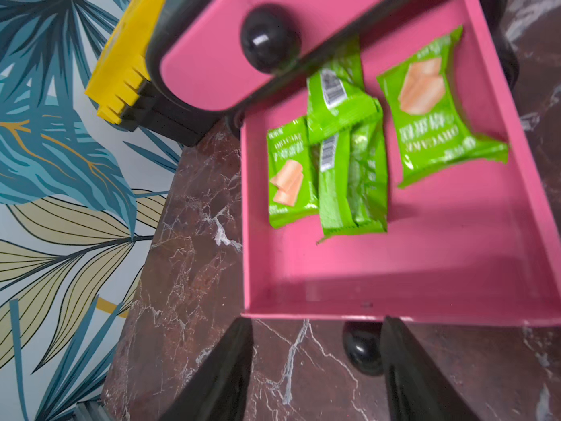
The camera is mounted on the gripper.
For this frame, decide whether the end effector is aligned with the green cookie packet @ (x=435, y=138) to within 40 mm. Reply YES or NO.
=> NO
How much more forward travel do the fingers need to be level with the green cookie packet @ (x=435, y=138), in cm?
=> 7.3 cm from the fingertips.
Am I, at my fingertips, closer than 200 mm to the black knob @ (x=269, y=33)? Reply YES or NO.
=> YES
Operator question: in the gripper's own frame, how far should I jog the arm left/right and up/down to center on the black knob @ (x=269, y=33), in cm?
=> It's 2.2 cm left and 8.7 cm up in the gripper's frame.
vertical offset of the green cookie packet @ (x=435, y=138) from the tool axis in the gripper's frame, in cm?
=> It's 4.1 cm up.
